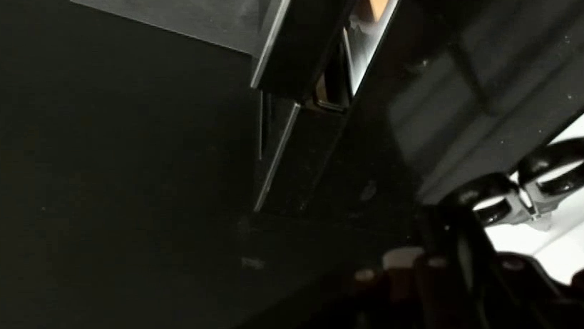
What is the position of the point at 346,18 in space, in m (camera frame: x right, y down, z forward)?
(0.027, -0.070, 0.255)

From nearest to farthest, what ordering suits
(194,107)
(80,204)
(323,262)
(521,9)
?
1. (521,9)
2. (80,204)
3. (323,262)
4. (194,107)

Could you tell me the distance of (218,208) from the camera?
0.445 m

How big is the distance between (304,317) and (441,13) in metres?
0.193

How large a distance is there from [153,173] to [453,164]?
249 millimetres

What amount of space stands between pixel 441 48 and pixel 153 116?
0.310 metres

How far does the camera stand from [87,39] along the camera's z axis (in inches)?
21.71

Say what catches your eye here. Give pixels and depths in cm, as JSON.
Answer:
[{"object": "scissors", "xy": [530, 171], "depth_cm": 14.6}]

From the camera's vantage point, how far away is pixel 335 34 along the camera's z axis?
0.854 feet

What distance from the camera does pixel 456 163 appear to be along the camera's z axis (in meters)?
0.322

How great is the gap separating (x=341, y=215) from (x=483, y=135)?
0.351 feet

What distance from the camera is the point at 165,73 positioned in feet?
1.814

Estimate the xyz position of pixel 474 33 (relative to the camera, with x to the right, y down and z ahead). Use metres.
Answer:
(0.092, -0.066, 0.258)

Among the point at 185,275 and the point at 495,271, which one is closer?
the point at 495,271

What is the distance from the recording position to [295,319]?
10.3 centimetres

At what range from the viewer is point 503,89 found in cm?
28.2

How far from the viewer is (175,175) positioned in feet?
1.495

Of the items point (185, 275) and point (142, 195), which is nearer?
point (185, 275)
